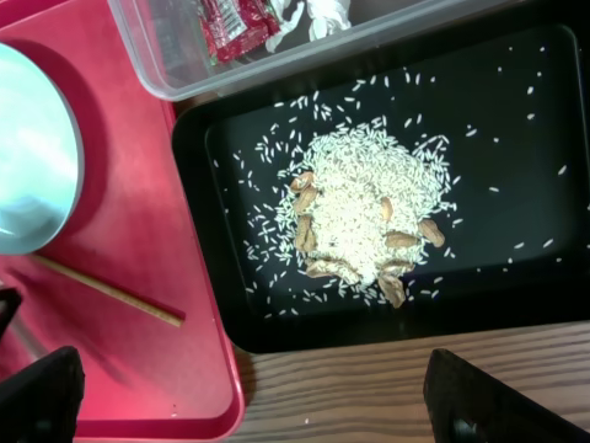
tool tip to the red tray at column 162, row 385 along axis (centimetres): 21
tool tip to the black tray at column 484, row 55 along axis (centimetres): 20
L/R of the black tray at column 484, row 55 w.r.t. gripper: right
the red tray at column 162, row 385 lateral displacement (centimetres): 9 to the left
